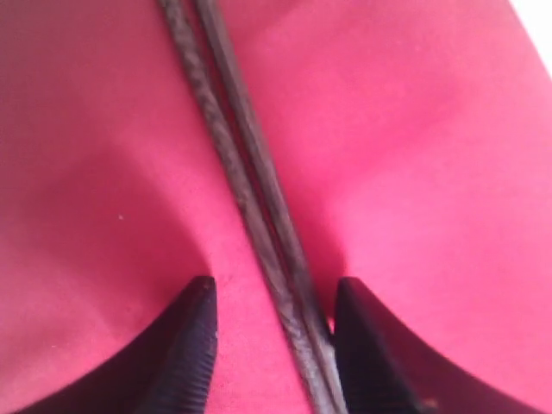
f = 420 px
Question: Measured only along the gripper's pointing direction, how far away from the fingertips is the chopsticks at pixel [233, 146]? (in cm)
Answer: 0.7 centimetres.

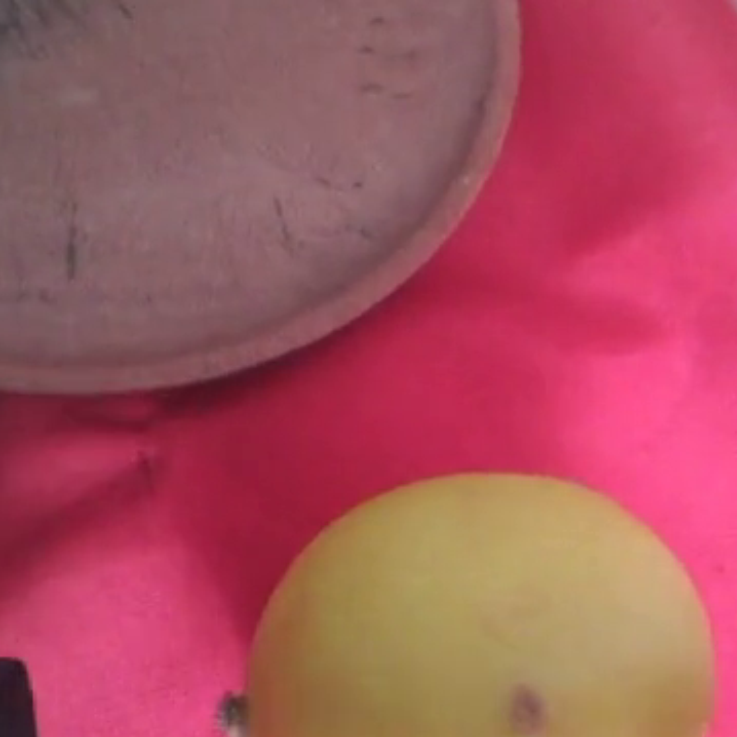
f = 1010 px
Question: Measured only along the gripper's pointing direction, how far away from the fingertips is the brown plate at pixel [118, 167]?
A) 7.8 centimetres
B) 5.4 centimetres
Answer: A

